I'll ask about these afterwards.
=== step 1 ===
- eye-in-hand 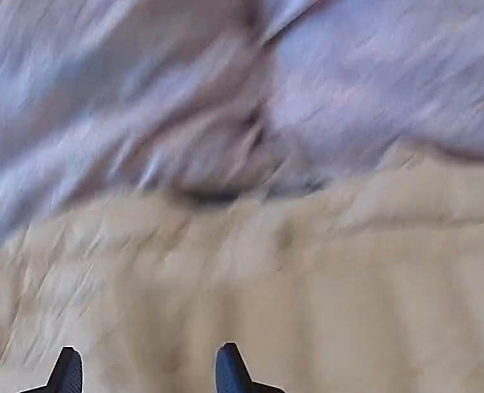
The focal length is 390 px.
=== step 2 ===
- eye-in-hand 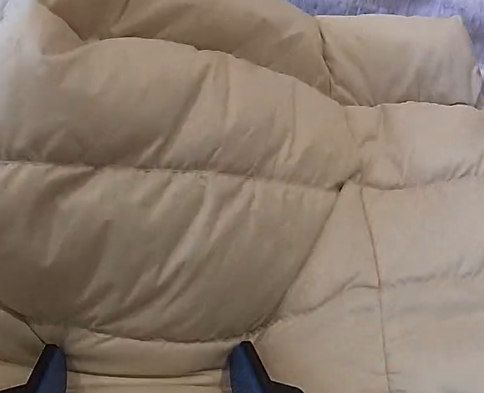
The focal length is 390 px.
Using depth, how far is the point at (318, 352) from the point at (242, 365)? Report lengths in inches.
1.0 inches

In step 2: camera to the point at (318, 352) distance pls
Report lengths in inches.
4.3 inches

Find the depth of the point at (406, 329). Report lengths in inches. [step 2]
4.2 inches

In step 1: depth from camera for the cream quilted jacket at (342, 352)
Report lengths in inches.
7.5 inches

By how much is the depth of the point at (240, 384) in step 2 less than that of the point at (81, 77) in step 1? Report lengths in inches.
7.5 inches

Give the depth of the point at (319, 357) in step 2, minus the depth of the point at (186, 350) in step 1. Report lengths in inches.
-3.8 inches

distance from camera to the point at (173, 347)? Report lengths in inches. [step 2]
4.2 inches

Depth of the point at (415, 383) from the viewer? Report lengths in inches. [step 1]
6.7 inches

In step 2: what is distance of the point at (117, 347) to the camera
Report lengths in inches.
4.0 inches

